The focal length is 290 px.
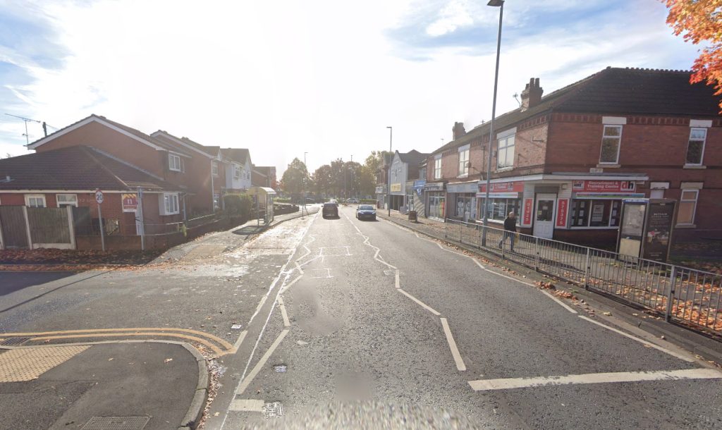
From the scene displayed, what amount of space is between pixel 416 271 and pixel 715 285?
8.81m

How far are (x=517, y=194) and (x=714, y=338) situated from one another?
40.9 feet

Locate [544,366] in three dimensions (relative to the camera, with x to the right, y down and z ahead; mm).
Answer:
(2940, 2421, 4590)

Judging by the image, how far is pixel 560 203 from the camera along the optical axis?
15.5 metres

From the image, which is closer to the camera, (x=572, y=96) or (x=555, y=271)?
(x=555, y=271)

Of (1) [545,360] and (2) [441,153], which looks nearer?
(1) [545,360]

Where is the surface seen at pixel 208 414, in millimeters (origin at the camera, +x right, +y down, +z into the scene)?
(-1943, 2535, 3650)

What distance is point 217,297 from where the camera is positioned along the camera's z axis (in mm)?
7738

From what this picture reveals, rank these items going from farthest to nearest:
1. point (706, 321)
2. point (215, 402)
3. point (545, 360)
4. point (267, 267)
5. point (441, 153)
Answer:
1. point (441, 153)
2. point (267, 267)
3. point (706, 321)
4. point (545, 360)
5. point (215, 402)

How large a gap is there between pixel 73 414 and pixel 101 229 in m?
12.6

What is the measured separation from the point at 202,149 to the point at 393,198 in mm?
28415

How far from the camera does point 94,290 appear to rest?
327 inches

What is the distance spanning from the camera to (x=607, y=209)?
51.7 feet

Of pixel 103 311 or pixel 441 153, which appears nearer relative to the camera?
pixel 103 311

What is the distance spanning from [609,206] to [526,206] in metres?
4.27

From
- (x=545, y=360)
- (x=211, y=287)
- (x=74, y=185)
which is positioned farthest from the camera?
(x=74, y=185)

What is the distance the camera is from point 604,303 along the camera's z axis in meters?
7.23

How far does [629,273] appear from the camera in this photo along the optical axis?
903cm

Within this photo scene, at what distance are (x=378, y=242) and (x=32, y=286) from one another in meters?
13.3

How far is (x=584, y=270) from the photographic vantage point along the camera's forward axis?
8.93m

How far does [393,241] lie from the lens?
16.8 m

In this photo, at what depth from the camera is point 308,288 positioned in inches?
334

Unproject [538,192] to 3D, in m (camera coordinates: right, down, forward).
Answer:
(9.86, -1.23, 15.95)
